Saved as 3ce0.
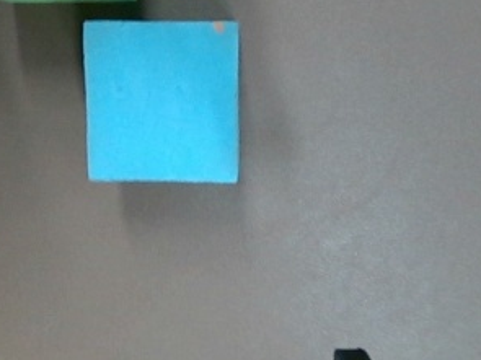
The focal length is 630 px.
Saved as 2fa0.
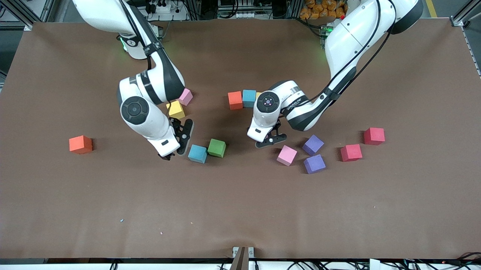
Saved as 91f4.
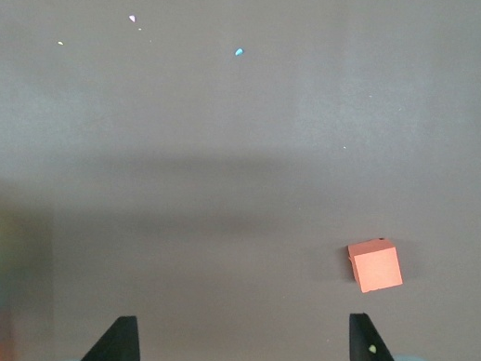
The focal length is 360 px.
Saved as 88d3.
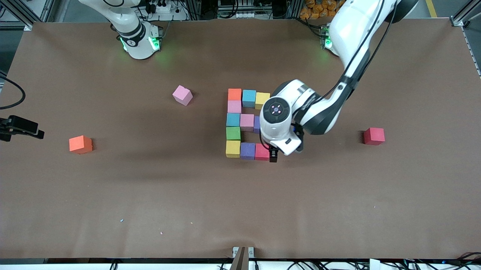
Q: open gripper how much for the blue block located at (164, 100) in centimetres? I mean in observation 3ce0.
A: Approximately 5.9 centimetres
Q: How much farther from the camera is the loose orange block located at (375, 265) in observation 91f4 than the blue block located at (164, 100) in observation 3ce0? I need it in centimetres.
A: 28.9 centimetres
